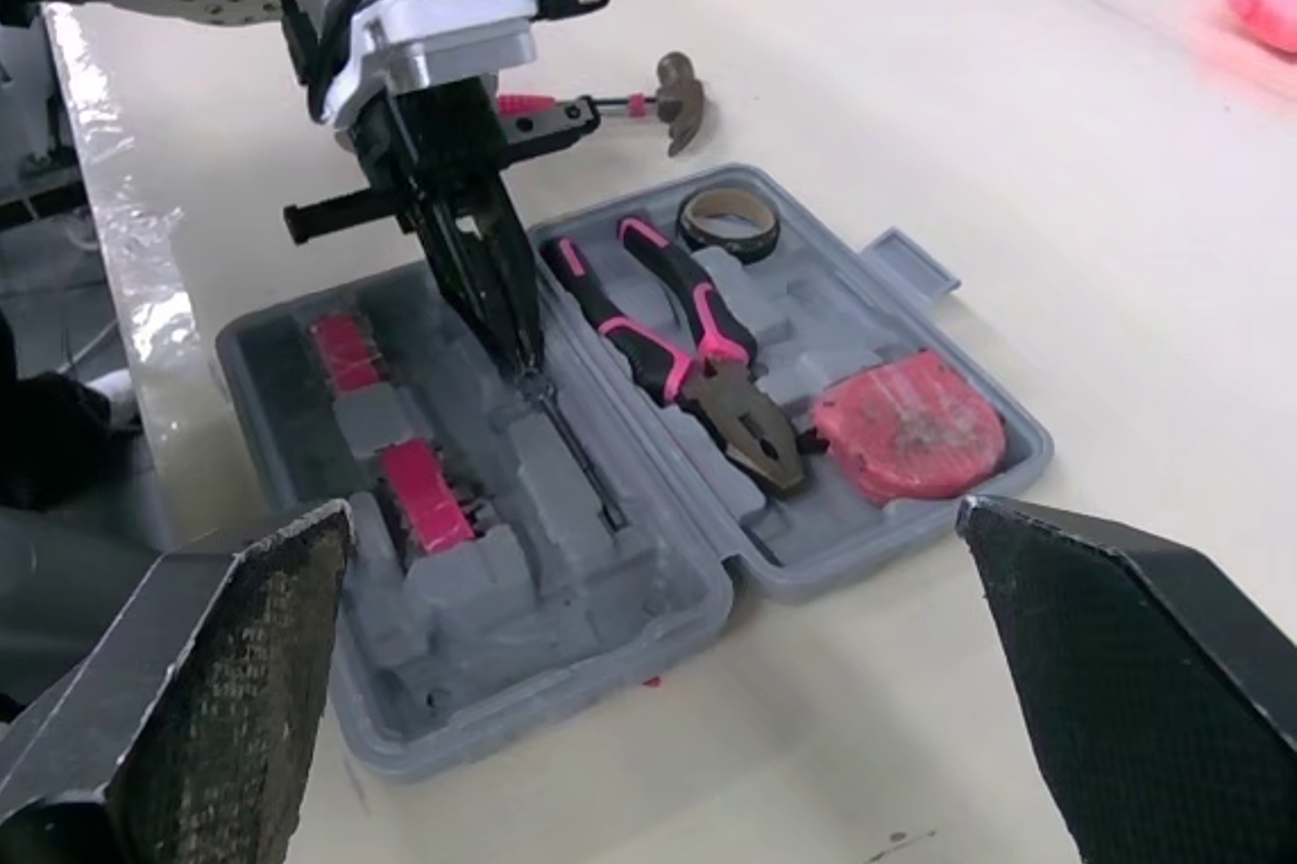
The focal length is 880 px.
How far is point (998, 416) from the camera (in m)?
0.30
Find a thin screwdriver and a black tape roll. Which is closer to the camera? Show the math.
Thin screwdriver: at (577, 438), depth: about 30.4 cm
Black tape roll: at (724, 218), depth: about 37.6 cm
Comparison: 30.4 < 37.6
Closer: thin screwdriver
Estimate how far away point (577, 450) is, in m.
0.30
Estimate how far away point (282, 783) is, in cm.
7.8
